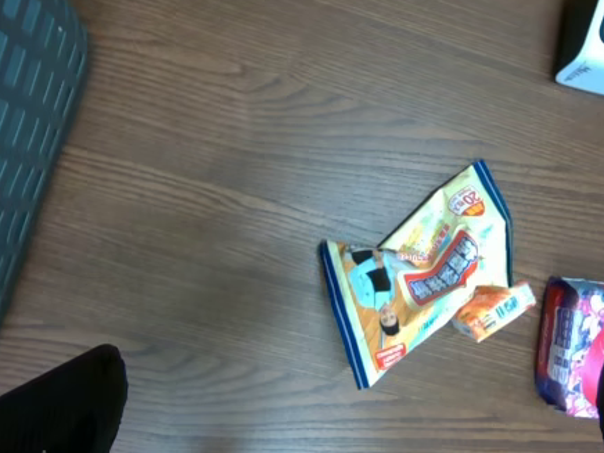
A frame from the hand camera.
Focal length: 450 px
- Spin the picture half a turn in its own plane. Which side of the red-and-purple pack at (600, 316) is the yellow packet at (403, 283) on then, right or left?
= right
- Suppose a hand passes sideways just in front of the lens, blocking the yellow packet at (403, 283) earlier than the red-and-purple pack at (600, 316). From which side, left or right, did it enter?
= left
